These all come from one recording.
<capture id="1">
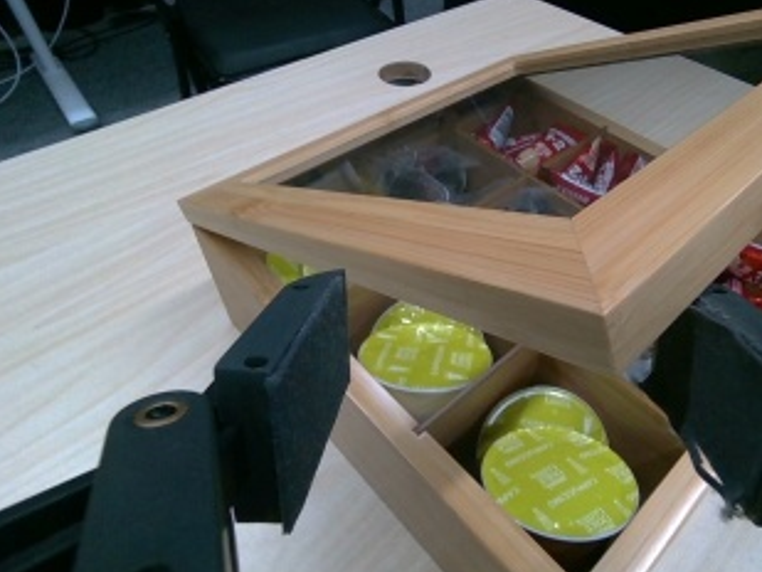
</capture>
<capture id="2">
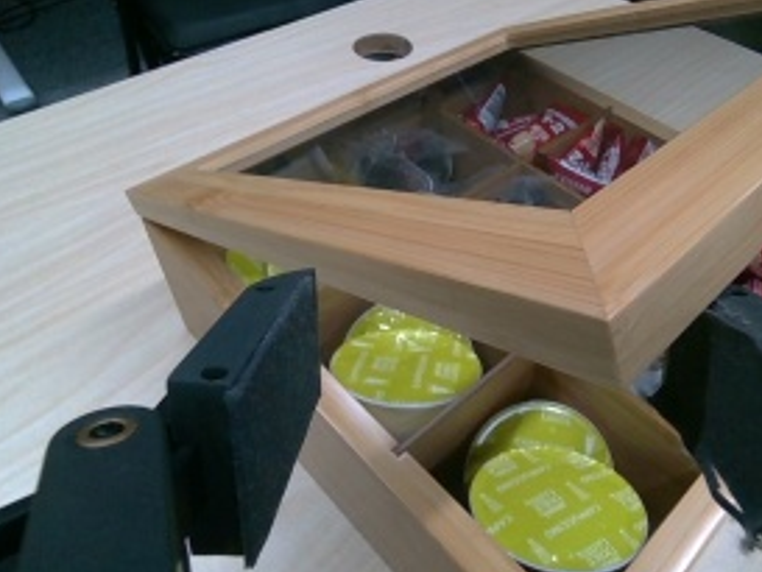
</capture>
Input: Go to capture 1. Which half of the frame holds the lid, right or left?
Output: right
